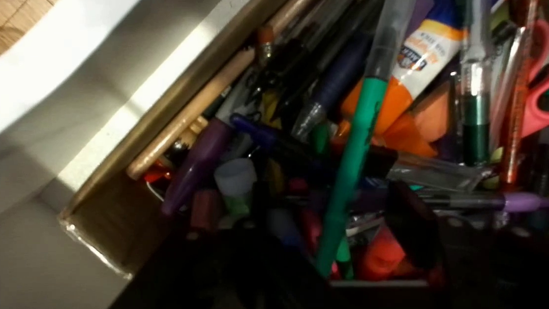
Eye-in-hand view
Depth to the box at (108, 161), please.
126 millimetres
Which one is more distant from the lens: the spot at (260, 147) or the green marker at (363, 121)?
The spot at (260, 147)
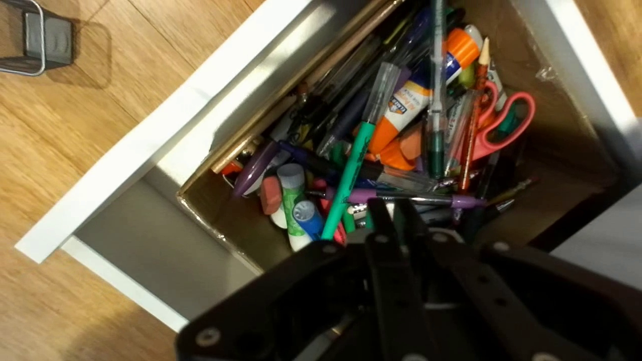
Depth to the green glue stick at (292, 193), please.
274 millimetres
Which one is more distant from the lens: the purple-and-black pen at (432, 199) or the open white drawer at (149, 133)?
The purple-and-black pen
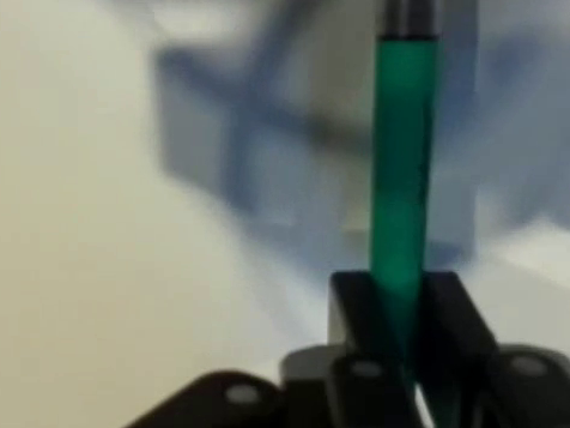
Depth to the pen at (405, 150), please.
157 millimetres
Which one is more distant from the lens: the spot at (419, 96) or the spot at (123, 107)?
The spot at (123, 107)
